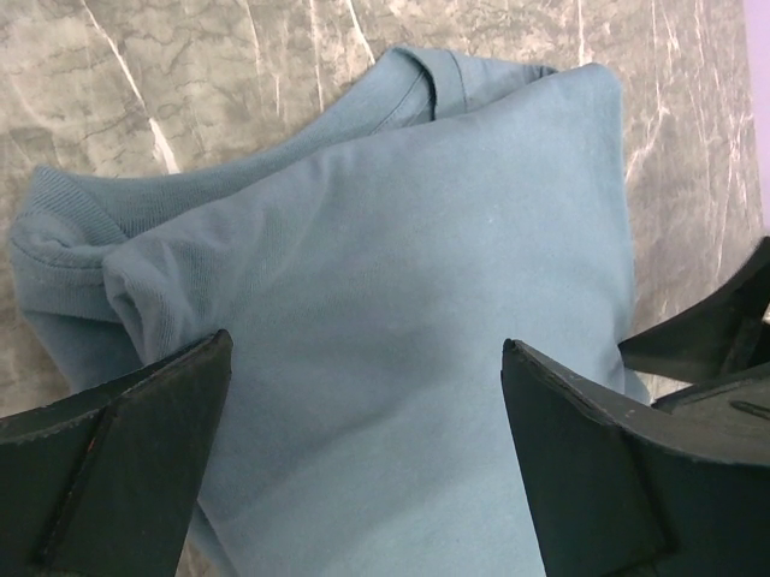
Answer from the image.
How far ahead of the fingertips is the teal fabric at pixel <442, 219>, measured along the gripper's pointing direction (millimeters)?
Answer:
68 mm
hmm, the teal fabric at pixel <442, 219>... left of my hand or right?
Answer:
right
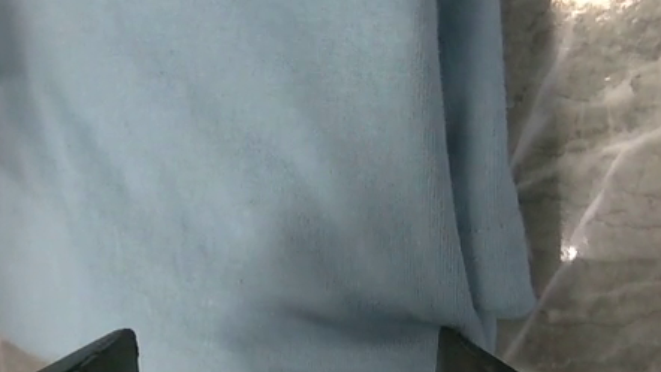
How far ahead of the fingertips is the teal fabric at pixel <228, 124>, measured along the gripper's pointing direction (millimeters)?
Answer:
50 mm
hmm, the teal fabric at pixel <228, 124>... left of my hand or right?
Answer:
left
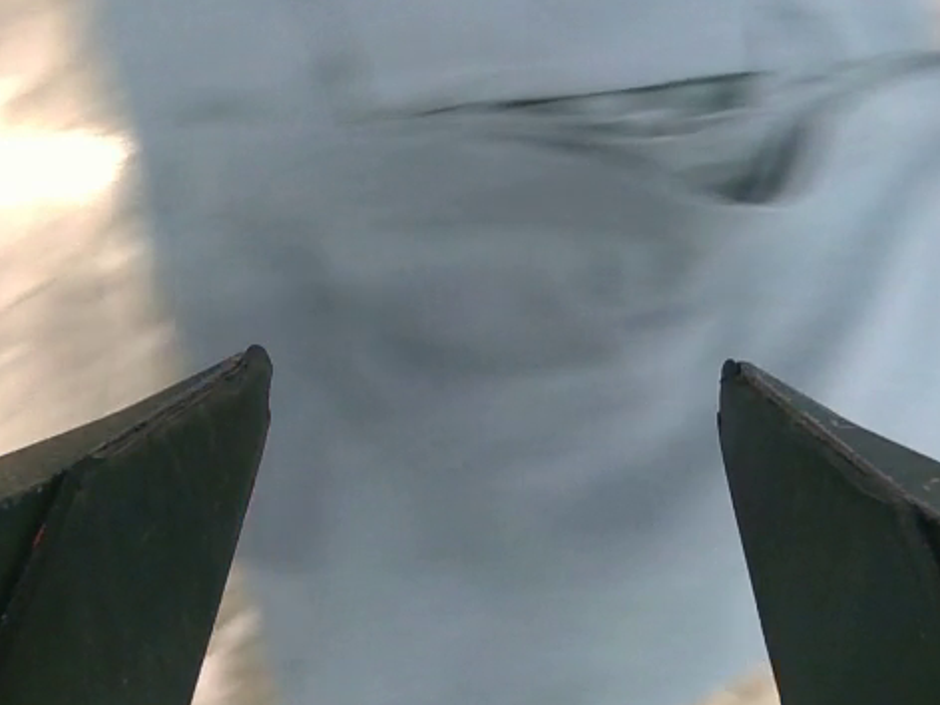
How far ahead of the fingertips is the teal fabric at pixel <496, 291>, measured along the gripper's pointing direction (millimeters)?
Answer:
61 mm
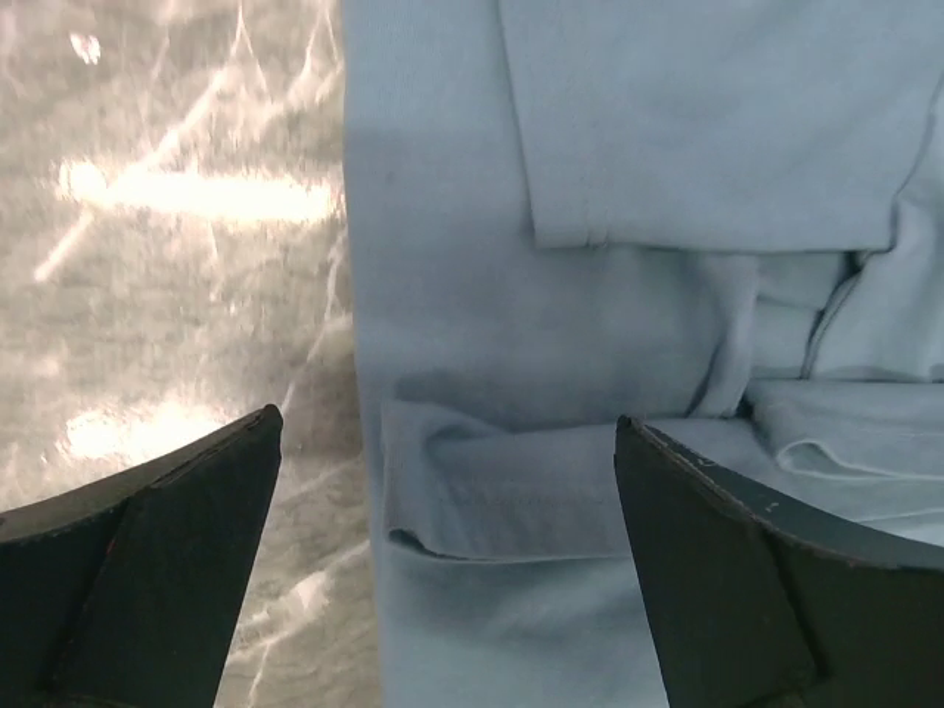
How far ahead of the fingertips is the teal fabric at pixel <729, 140>, measured along the gripper's pointing direction (millimeters)?
Answer:
98 mm
